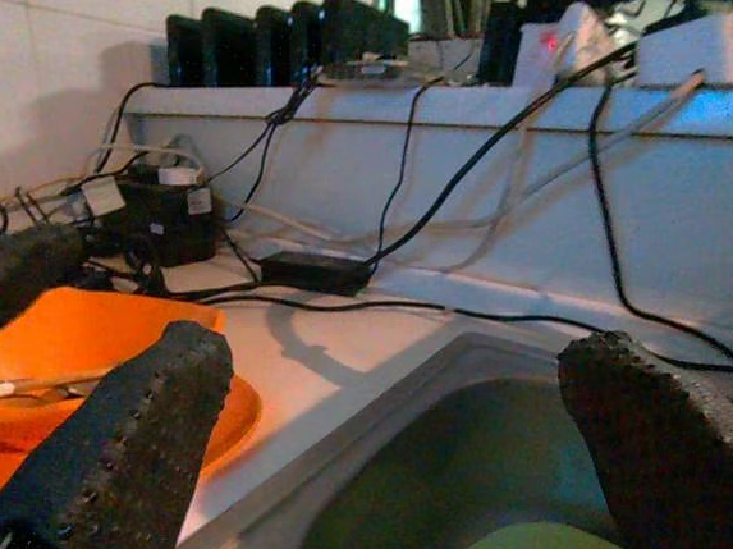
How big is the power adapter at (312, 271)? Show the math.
True size: about 13.7 cm
Endpoints: (259, 264), (367, 280)
Size in the image = sqrt((367 - 259)^2 + (280 - 264)^2) = 109 px
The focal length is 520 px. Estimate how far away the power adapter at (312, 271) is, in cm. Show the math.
Depth = focal length * true size / size in the image = 520 * 13.7 / 109 = 65.4 cm
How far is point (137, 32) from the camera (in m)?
0.800
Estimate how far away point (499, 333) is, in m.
0.504
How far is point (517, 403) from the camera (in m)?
0.429
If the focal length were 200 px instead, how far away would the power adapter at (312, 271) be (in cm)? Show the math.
Depth = focal length * true size / size in the image = 200 * 13.7 / 109 = 25.1 cm
